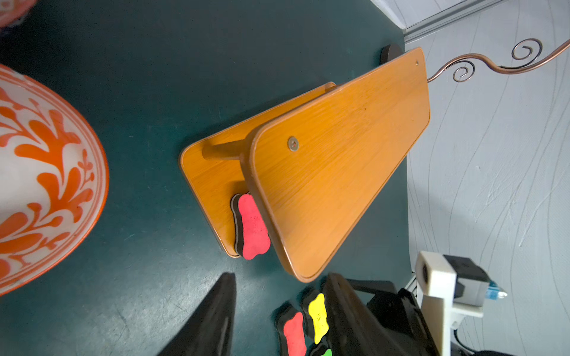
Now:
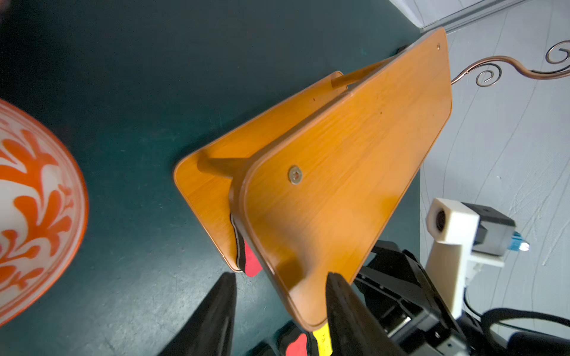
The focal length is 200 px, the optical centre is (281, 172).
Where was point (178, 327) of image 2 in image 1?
[183, 302]
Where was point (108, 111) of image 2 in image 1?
[117, 100]
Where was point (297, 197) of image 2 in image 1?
[291, 159]
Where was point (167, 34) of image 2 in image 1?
[169, 31]
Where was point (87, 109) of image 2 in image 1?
[99, 97]
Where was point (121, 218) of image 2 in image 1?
[130, 198]
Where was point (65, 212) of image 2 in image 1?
[85, 186]
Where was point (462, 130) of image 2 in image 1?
[443, 124]
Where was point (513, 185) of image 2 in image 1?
[490, 173]
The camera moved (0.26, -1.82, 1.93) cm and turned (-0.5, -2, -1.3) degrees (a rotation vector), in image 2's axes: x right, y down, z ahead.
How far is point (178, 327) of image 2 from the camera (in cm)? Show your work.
In image 1: (183, 302)
Lens distortion: small, but non-square pixels can throw off triangulation
Depth by eye ~ 19.6 cm
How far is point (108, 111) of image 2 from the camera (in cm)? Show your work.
In image 1: (117, 100)
Lens distortion: small
Without the rotation = (117, 100) rotated by (0.5, 2, 1.3) degrees = (129, 96)
Disparity in x = 129 - 108 = 21 px
Pixels from centre = 129 - 281 = -152 px
Depth = (focal length * move right - pixels from centre * move ahead) / disparity = (200 * 0.26 - (-152) * 1.93) / 21 = (52 - (-293.36)) / 21 = 345.36 / 21 = 16.4 cm
